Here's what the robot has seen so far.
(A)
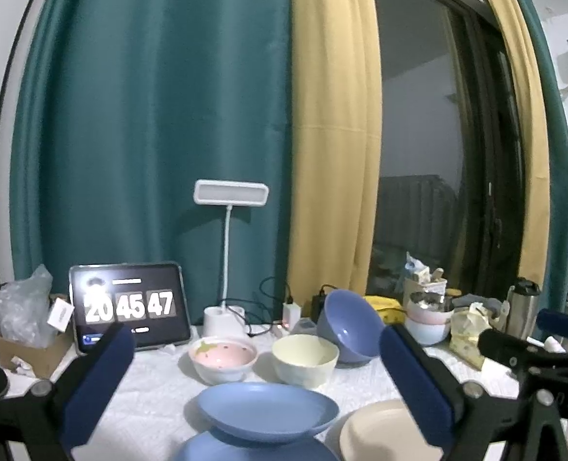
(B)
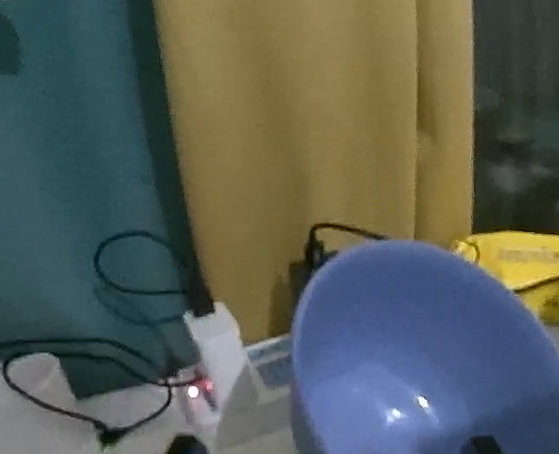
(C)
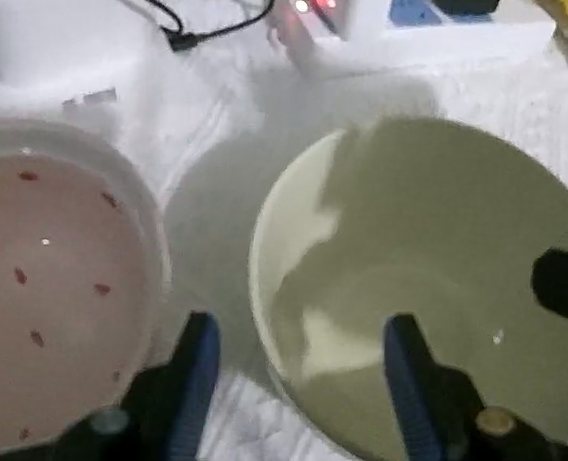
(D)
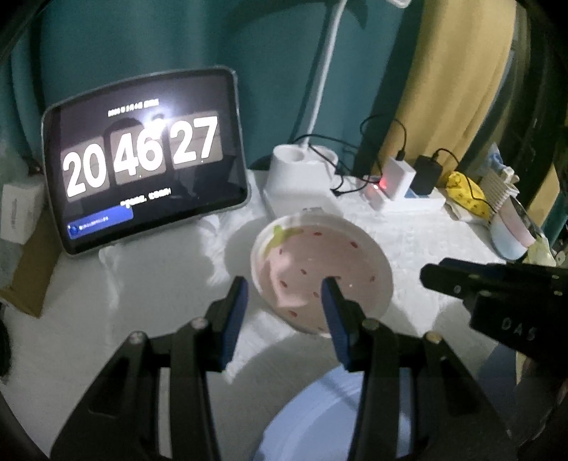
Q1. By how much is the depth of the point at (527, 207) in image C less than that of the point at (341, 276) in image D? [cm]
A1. 5.0

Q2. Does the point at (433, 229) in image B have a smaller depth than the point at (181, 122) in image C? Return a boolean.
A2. False

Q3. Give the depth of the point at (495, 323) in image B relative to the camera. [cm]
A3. 27.9

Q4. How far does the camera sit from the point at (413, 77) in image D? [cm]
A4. 22.6

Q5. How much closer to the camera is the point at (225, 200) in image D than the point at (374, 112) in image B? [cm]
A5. 11.1

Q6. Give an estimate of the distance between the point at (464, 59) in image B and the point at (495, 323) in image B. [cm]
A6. 20.1

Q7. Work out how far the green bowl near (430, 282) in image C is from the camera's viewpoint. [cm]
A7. 19.2

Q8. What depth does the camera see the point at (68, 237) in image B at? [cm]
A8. 36.0

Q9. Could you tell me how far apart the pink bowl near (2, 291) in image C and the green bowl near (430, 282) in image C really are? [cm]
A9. 17.3

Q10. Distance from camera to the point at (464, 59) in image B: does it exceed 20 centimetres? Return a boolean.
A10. True

